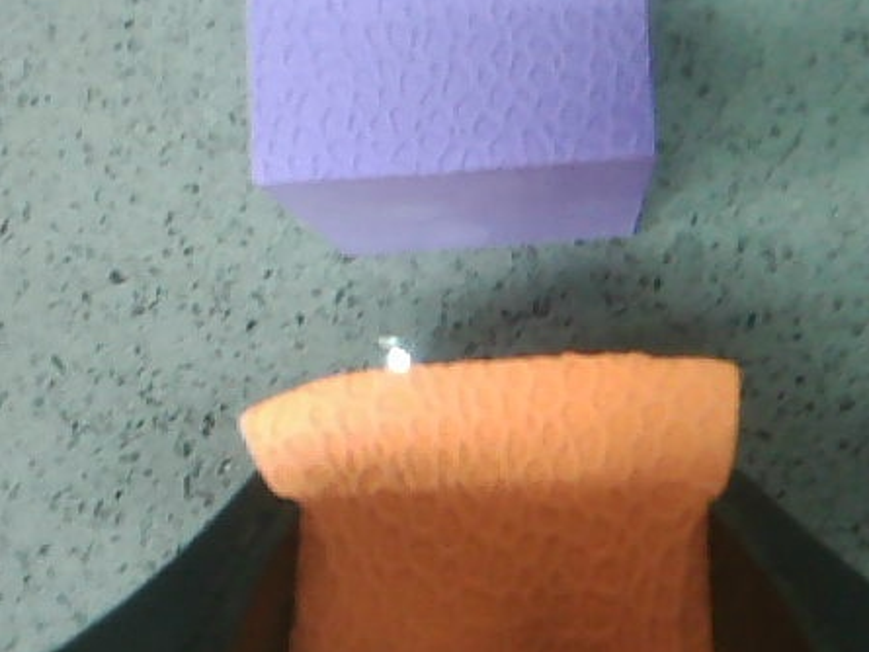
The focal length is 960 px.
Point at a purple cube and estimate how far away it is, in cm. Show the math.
Pixel: (450, 79)
Edge pixels: (251, 73), (649, 60)
Apparent span = √((649 − 251)² + (73 − 60)²) = 398 px
Real span ≈ 6.0 cm
Distance = focal length × real span ÷ apparent span = 960 × 6.0 ÷ 398 = 14.5 cm
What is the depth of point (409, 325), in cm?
19.8
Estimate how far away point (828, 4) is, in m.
0.197
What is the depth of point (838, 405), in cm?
18.8
